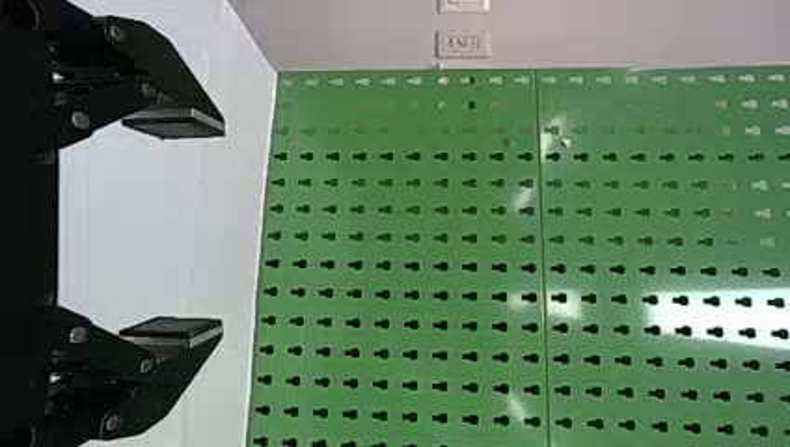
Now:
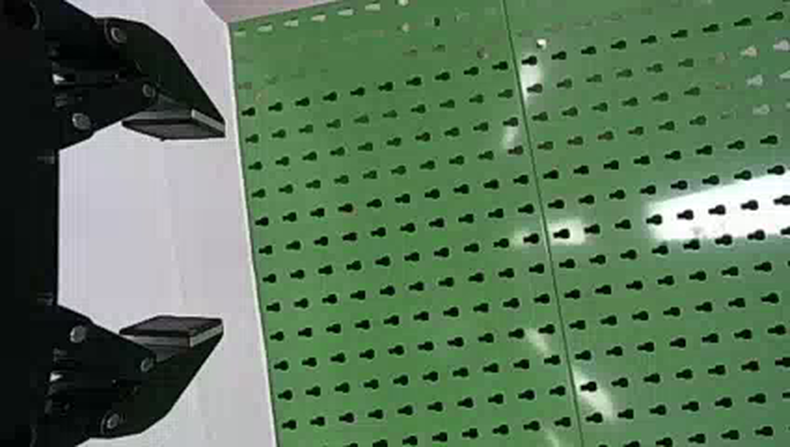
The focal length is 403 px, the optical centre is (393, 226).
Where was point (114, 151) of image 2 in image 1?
[154, 189]
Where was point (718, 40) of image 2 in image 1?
[731, 168]
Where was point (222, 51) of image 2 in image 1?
[268, 96]
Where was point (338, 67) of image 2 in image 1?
[372, 130]
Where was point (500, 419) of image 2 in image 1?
out of view
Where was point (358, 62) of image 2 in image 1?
[392, 129]
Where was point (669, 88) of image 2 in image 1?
[682, 205]
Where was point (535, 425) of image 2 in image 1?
out of view
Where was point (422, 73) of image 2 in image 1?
[450, 150]
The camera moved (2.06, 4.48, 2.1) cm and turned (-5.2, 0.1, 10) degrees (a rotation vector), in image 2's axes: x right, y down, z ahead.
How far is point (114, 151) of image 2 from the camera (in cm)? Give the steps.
Match in image 1: (154, 189)
Lens distortion: small
With the camera's turn undone = (154, 189) rotated by (5.2, -0.1, -10) degrees = (145, 195)
Parallax in y = 195 − 151 = 44 px
Pixels from centre = 195 − 226 = -31 px
Depth = (focal length × move down − pixels from centre × move ahead) / parallax = (403 × 4.48 − (-31) × 2.1) / 44 = (1805.44 − (-65.1)) / 44 = 1870.54 / 44 = 42.5 cm
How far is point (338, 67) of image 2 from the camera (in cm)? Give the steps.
Match in image 1: (372, 130)
Lens distortion: small
With the camera's turn undone = (372, 130) rotated by (5.2, -0.1, -10) degrees = (351, 96)
Parallax in y = 96 − 67 = 29 px
Pixels from centre = 96 − 226 = -130 px
Depth = (focal length × move down − pixels from centre × move ahead) / parallax = (403 × 4.48 − (-130) × 2.1) / 29 = (1805.44 − (-273)) / 29 = 2078.44 / 29 = 71.7 cm
